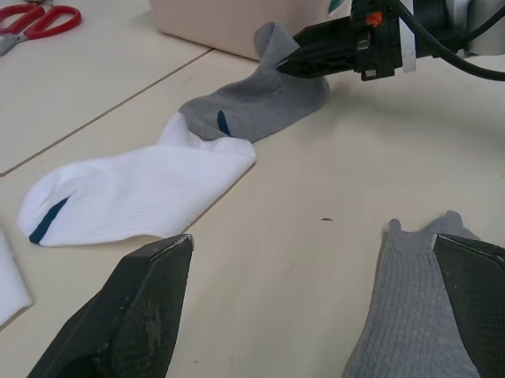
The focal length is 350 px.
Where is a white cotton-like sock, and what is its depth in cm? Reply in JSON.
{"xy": [150, 190], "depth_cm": 23.0}
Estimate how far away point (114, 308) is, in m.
0.061
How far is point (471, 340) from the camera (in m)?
0.082
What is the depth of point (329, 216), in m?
0.241
